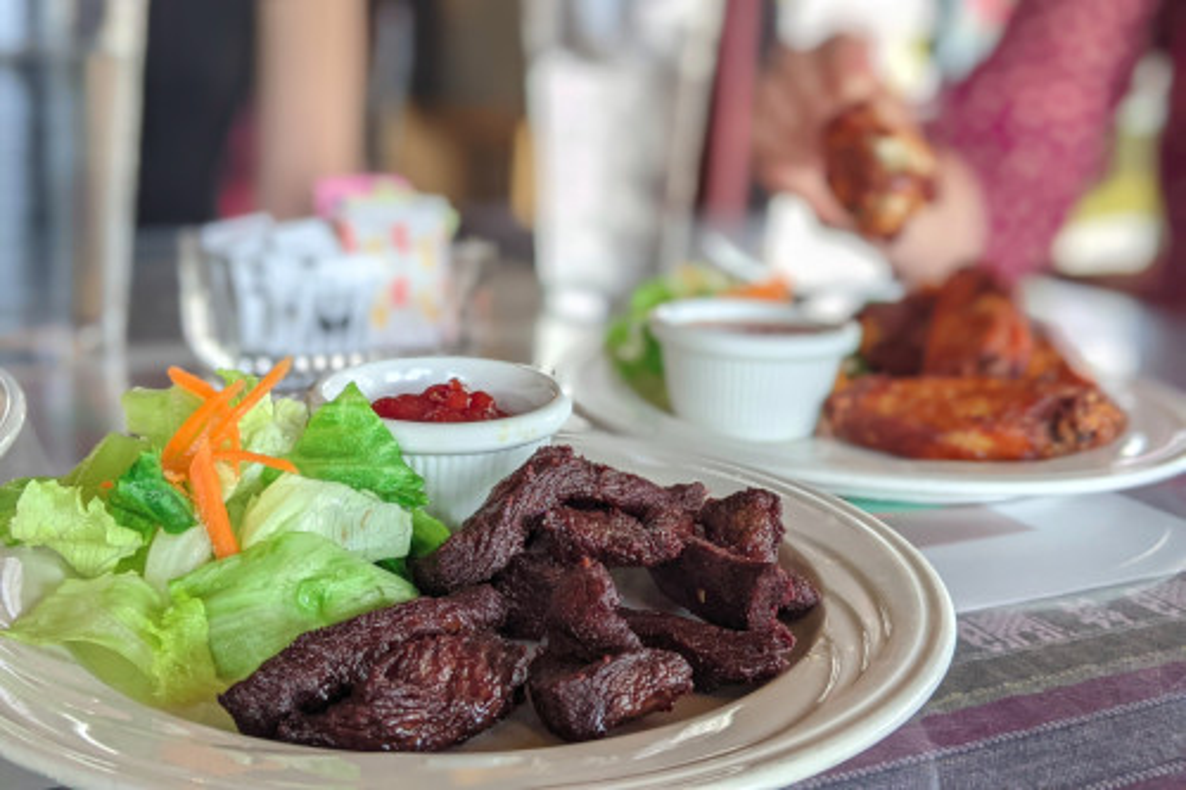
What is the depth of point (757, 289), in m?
0.67
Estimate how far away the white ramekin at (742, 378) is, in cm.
55.6
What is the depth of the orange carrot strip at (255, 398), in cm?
41.1
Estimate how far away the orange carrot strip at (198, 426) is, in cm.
40.6
